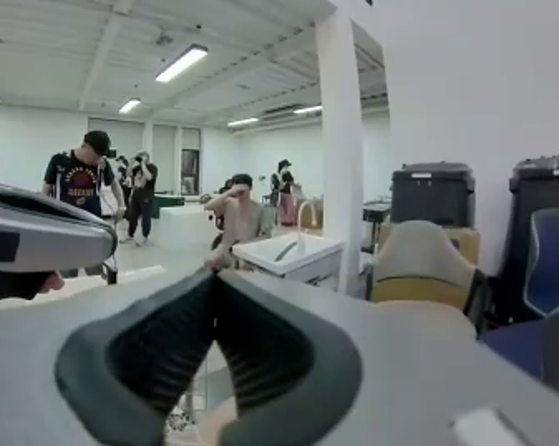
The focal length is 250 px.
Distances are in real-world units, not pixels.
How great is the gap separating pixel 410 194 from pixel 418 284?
73.7 centimetres

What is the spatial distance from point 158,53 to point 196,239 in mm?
3070

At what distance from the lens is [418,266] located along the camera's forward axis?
1279 mm

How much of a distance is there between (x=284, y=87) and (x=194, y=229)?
310.6cm

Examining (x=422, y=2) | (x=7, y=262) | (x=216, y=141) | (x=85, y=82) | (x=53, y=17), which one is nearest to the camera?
(x=7, y=262)

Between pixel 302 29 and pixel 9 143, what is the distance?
5.548m

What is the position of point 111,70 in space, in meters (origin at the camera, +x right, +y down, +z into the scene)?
(-2.440, -2.161, 2.628)

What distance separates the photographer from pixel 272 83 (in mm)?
4010

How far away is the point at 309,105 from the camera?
5.011 m

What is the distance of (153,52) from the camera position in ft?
7.688

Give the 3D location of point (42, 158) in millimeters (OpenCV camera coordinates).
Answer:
(-4534, -953, 3345)

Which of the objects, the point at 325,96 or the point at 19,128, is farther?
the point at 19,128

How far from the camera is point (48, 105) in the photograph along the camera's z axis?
301.7cm

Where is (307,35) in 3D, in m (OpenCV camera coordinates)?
(0.414, -1.996, 2.263)

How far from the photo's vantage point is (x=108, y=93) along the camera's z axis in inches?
135.27

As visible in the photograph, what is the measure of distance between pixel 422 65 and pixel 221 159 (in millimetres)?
4203

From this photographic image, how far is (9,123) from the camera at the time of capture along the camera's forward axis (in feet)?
8.917

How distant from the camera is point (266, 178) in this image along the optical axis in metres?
5.972

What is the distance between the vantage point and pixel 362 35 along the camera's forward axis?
207.5cm

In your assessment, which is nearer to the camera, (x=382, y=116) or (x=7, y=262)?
(x=7, y=262)

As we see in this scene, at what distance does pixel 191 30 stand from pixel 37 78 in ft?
9.741

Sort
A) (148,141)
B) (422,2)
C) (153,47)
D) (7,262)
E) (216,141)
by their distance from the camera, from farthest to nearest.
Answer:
(216,141) → (148,141) → (153,47) → (422,2) → (7,262)
